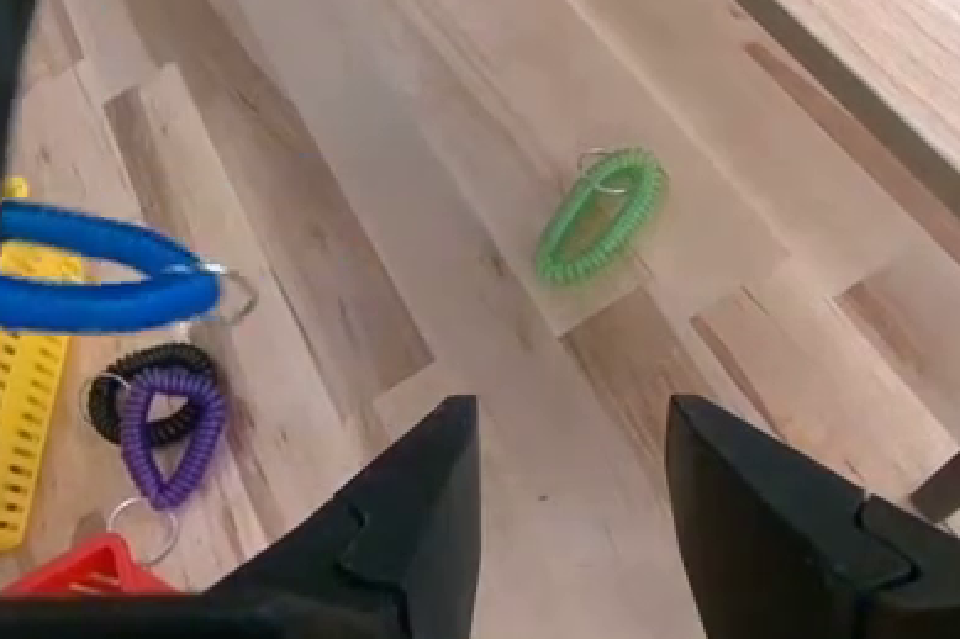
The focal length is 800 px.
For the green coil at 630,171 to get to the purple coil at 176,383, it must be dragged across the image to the left.
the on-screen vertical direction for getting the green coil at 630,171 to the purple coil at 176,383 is down
